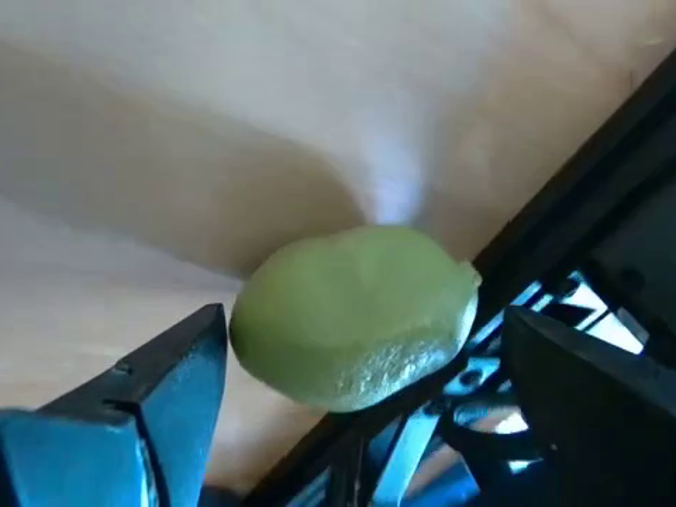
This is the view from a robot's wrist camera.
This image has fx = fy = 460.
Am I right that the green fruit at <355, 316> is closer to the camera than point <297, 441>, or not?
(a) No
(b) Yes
b

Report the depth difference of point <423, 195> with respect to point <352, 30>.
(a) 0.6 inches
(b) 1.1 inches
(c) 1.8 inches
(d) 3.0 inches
c

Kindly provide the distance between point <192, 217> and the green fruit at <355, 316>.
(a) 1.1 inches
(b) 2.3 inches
b

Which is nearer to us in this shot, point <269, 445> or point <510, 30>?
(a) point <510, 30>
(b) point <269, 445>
a

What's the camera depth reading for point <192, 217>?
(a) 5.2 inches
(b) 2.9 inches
a

